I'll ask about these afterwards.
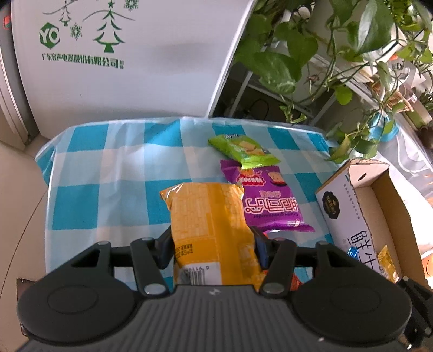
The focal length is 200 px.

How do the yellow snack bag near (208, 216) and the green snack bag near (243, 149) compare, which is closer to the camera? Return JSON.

{"estimate": "yellow snack bag"}

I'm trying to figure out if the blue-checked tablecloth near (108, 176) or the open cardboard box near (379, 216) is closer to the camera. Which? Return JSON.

{"estimate": "blue-checked tablecloth"}

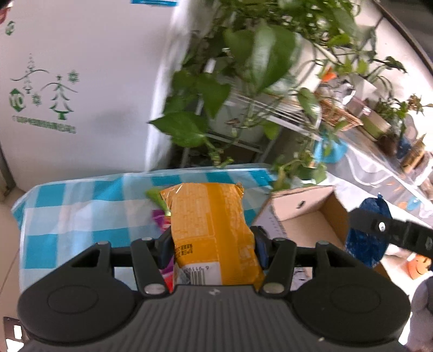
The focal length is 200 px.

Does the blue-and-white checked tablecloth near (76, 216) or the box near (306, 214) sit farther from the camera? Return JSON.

{"estimate": "box"}

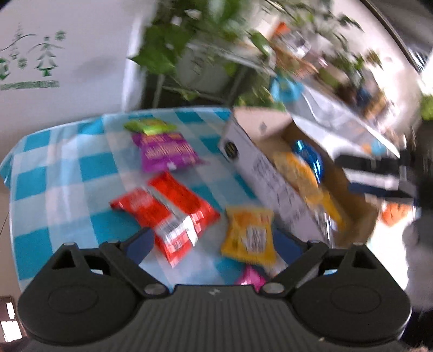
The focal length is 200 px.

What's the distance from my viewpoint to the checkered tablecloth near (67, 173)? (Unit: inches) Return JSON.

{"estimate_in": 9.1}

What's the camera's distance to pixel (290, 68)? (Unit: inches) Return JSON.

{"estimate_in": 17.3}

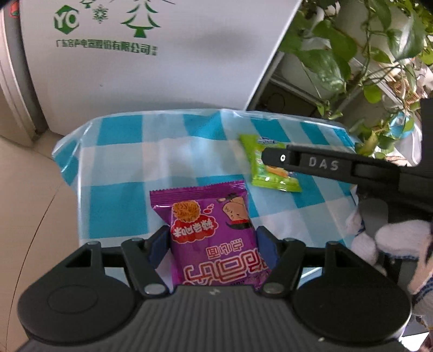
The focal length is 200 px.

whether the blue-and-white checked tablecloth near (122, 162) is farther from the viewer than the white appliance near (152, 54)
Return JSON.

{"estimate": false}

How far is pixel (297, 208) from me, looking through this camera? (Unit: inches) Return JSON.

{"estimate_in": 8.9}

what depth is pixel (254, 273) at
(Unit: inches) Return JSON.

{"estimate_in": 4.6}

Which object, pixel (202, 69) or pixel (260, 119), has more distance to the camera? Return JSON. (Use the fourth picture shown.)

{"estimate": "pixel (260, 119)"}

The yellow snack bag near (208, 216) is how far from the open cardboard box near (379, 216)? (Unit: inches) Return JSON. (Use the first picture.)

{"estimate_in": 15.0}

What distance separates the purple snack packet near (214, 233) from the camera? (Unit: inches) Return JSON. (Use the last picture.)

{"estimate_in": 5.2}

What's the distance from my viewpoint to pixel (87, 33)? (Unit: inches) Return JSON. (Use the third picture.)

{"estimate_in": 8.8}

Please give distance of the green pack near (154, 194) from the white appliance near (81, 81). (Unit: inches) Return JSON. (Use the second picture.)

{"estimate_in": 8.9}

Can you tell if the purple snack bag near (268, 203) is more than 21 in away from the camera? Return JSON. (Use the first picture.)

{"estimate": false}

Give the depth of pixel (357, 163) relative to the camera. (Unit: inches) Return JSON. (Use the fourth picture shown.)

{"estimate_in": 4.1}

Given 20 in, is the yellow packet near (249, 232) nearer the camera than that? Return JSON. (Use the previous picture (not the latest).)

{"estimate": true}

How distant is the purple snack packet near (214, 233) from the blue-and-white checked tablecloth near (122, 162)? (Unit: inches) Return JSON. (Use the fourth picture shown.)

{"estimate_in": 5.1}

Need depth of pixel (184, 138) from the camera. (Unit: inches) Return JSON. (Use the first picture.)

{"estimate_in": 11.2}

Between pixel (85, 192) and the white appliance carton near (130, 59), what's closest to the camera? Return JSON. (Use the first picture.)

{"estimate": "pixel (85, 192)"}

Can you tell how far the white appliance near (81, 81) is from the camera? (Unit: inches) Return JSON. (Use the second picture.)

{"estimate_in": 9.4}

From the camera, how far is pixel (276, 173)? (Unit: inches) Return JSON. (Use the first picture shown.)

{"estimate_in": 10.0}

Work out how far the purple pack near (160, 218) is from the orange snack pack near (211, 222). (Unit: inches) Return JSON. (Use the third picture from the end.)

{"estimate_in": 6.7}

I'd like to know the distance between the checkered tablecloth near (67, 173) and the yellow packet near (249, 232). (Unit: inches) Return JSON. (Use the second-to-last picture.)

{"estimate_in": 10.4}

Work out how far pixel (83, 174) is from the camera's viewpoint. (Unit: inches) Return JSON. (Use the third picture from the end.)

{"estimate_in": 14.7}

